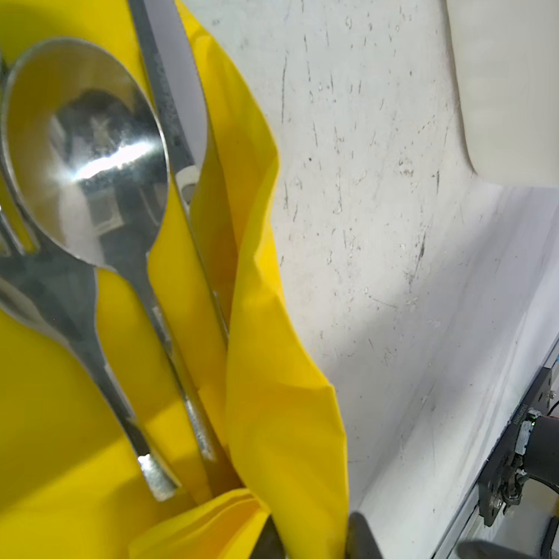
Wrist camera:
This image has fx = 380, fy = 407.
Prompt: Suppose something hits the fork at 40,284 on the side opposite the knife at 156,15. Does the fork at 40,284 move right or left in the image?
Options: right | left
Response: right

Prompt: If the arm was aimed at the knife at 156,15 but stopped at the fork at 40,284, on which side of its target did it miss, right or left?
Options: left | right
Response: left

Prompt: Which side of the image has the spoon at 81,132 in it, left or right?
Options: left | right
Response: left

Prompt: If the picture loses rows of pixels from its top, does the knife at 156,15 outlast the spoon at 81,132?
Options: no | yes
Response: no

